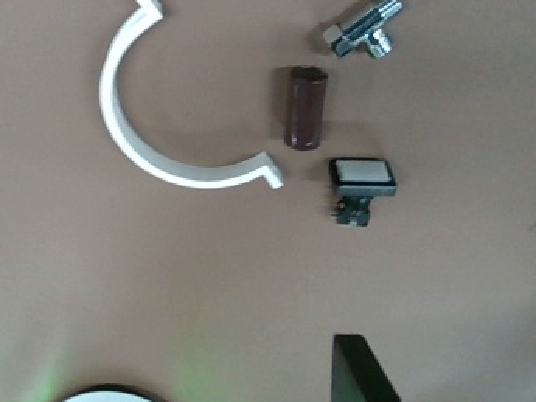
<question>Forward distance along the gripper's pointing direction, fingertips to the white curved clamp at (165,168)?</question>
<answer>~34.1cm</answer>
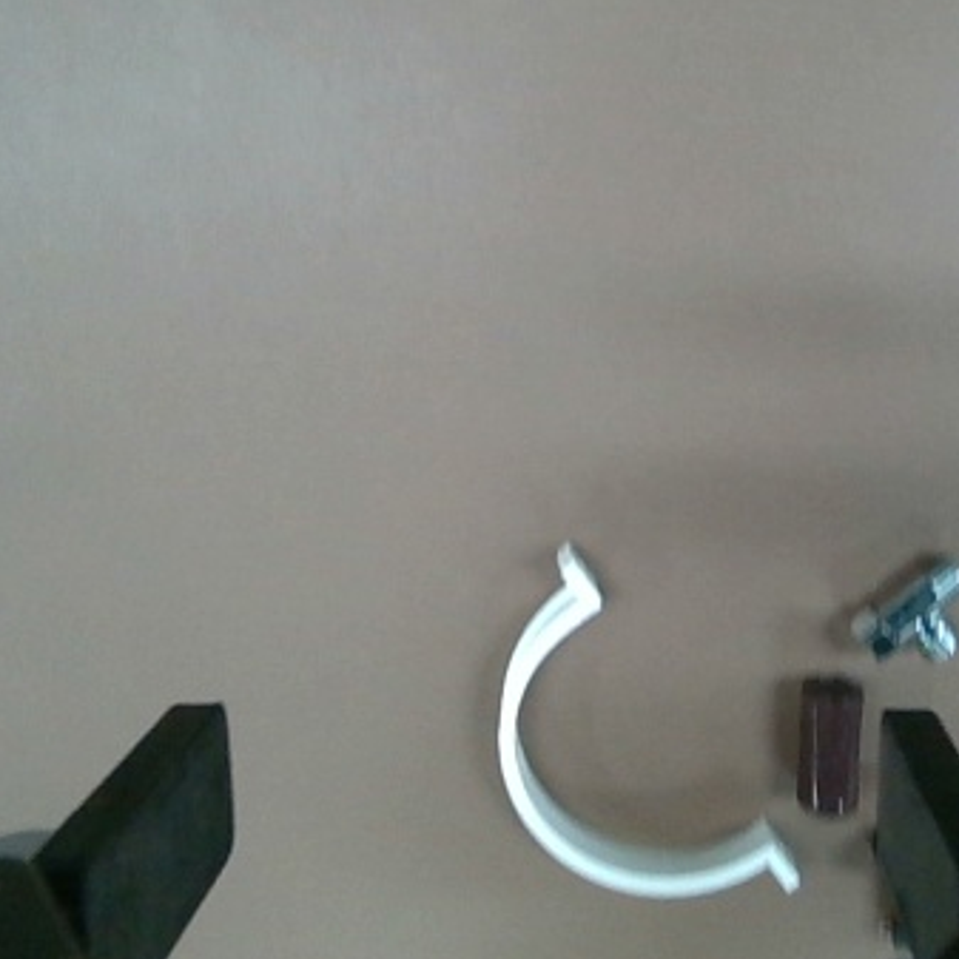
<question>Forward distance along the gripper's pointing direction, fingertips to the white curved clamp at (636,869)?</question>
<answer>~35.3cm</answer>
